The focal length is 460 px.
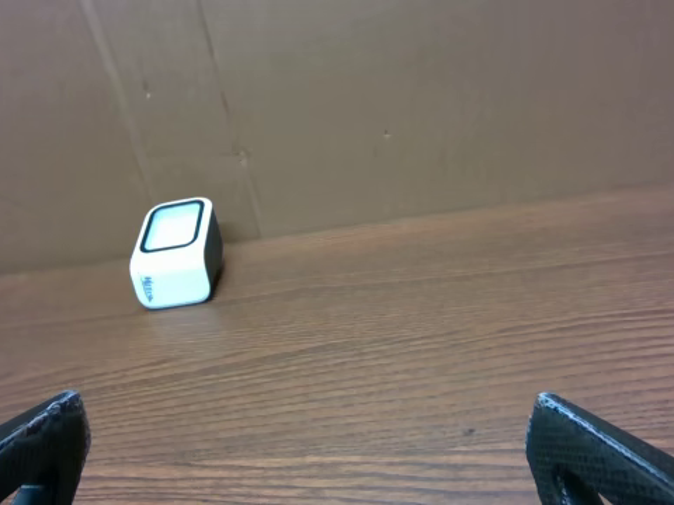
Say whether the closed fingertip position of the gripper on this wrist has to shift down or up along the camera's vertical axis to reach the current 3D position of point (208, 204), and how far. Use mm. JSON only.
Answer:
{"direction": "up", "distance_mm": 94}

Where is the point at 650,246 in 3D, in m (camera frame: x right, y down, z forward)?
(0.308, -0.006, 0.467)

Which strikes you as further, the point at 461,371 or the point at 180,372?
the point at 180,372

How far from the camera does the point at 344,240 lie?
60.1cm

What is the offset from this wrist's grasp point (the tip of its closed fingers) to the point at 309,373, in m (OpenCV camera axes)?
(-0.016, 0.067, 0.285)

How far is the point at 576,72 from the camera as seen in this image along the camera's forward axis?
539 millimetres

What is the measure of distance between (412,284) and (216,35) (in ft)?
1.228

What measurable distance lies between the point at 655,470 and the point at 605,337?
0.341 m

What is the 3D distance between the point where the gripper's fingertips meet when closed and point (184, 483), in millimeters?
257

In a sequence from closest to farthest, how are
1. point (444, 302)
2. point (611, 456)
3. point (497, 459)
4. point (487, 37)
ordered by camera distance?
point (611, 456)
point (497, 459)
point (444, 302)
point (487, 37)

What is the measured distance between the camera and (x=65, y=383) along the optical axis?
0.418m

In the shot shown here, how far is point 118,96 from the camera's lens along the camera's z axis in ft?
1.887

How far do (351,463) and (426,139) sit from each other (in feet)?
1.353

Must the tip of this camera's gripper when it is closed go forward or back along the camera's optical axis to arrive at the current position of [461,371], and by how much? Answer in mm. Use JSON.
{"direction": "forward", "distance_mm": 260}

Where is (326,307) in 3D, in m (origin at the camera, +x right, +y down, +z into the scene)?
(-0.011, 0.056, 0.463)

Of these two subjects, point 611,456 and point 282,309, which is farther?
point 282,309

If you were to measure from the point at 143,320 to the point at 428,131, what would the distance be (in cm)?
41.1

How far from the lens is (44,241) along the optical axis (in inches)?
26.83

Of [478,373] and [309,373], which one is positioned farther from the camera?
[309,373]

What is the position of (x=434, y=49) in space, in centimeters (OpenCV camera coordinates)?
(11.2, -23.6, 53.5)

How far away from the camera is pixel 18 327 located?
53.5cm

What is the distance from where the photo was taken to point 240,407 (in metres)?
0.356

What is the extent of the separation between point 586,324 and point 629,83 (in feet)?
1.077

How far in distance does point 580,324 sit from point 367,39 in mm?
380

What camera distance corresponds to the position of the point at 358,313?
0.446 m

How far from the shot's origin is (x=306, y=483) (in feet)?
0.942

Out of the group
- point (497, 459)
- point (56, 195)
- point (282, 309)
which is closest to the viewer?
point (497, 459)
